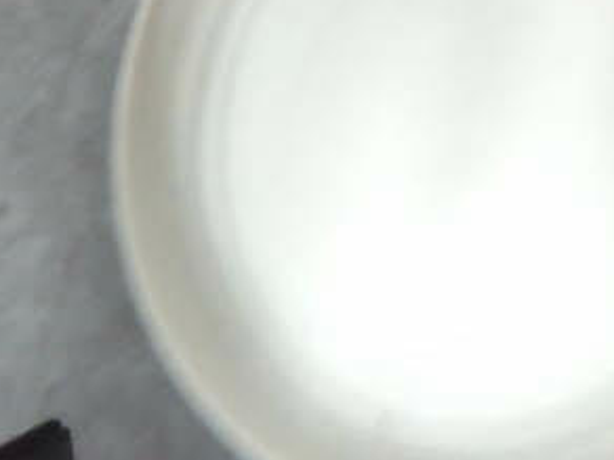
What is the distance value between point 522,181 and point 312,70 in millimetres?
75

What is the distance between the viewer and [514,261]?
255 millimetres

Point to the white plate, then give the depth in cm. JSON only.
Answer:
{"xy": [484, 120], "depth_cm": 26.3}

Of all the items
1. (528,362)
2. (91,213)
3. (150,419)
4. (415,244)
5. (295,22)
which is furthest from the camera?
(91,213)

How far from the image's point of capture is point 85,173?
35.7 centimetres

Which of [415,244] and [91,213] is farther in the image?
[91,213]

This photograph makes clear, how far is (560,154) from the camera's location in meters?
0.251

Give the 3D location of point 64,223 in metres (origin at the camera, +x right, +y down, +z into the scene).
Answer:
(-0.088, -0.002, 0.360)

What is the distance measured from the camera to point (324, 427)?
269 millimetres

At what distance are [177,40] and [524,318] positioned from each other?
0.461ft

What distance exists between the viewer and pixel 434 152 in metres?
0.269

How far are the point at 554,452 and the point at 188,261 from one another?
0.424 ft

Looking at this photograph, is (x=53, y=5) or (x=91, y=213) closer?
(x=91, y=213)

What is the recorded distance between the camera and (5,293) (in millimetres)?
374

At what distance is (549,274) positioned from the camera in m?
0.250

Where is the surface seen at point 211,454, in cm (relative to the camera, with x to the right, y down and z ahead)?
(-3.0, 7.3, 31.2)

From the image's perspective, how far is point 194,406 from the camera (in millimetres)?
318

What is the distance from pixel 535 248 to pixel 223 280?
100 millimetres
